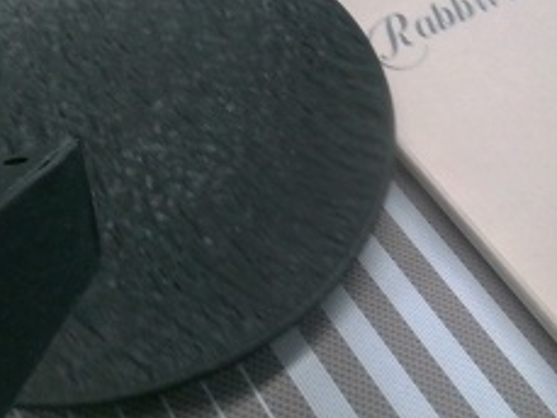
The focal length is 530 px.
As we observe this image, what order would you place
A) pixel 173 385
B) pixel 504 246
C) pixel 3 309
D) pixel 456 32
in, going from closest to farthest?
pixel 3 309 < pixel 173 385 < pixel 504 246 < pixel 456 32

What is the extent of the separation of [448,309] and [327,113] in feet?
0.290

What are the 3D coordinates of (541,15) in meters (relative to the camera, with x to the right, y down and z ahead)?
(0.137, -0.101, 0.263)

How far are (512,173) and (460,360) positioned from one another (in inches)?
3.36

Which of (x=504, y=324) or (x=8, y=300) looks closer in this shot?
(x=8, y=300)

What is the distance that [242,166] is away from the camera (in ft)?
0.656

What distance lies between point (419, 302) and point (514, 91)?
0.387 feet

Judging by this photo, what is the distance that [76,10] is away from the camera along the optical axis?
0.231 m

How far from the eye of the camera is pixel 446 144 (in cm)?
22.2

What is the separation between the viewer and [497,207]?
0.209 metres

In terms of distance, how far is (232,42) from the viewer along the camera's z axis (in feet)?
0.748

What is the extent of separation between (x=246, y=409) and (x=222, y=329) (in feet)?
0.098

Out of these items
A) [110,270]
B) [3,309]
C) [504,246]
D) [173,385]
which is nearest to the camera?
[3,309]

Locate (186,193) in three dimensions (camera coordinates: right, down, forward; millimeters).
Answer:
(-33, -6, 195)

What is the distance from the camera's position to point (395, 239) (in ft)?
0.663

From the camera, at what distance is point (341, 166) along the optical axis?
19.4cm

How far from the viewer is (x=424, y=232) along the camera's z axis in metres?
0.204

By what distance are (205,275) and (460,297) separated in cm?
9.3

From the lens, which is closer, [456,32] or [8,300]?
[8,300]

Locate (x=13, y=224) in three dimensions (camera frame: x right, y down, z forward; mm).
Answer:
(-33, 2, 69)

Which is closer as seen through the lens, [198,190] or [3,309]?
[3,309]

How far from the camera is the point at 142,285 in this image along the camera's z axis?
0.174m

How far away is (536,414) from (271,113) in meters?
0.147
